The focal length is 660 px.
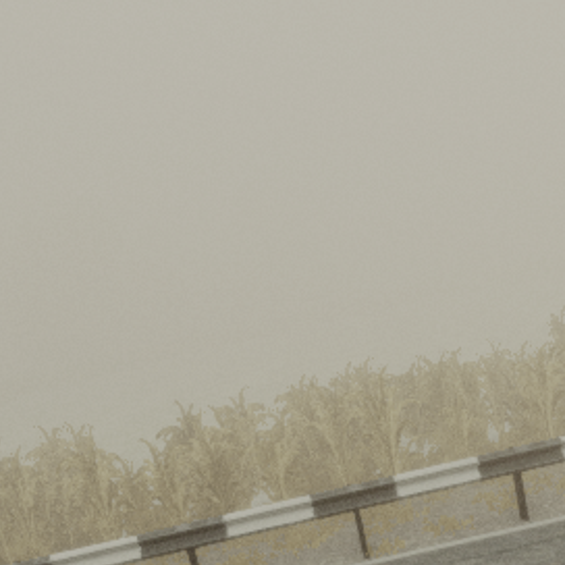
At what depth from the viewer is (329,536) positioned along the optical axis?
855cm

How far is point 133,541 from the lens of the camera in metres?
7.22

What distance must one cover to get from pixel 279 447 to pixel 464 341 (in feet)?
74.8

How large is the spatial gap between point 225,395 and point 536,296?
92.2ft

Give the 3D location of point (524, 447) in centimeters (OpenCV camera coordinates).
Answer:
(281, 193, 733)

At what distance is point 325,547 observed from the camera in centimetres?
821

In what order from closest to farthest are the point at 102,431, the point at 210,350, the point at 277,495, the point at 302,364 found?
1. the point at 277,495
2. the point at 102,431
3. the point at 302,364
4. the point at 210,350

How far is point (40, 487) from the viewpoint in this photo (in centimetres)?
1111

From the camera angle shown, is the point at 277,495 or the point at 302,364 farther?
the point at 302,364

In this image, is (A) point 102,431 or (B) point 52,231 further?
(B) point 52,231

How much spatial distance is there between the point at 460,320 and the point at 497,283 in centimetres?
3240

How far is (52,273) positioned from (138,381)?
75.6 feet

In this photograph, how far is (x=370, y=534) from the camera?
8.22 m

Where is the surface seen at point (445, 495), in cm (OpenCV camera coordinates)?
(237, 310, 910)

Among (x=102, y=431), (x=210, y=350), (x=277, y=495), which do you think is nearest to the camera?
(x=277, y=495)

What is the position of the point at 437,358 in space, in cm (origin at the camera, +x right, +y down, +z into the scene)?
(638, 325, 2694)

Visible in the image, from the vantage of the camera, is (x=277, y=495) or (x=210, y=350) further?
(x=210, y=350)

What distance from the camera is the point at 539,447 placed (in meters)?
7.29

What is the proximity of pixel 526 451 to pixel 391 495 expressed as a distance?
165cm
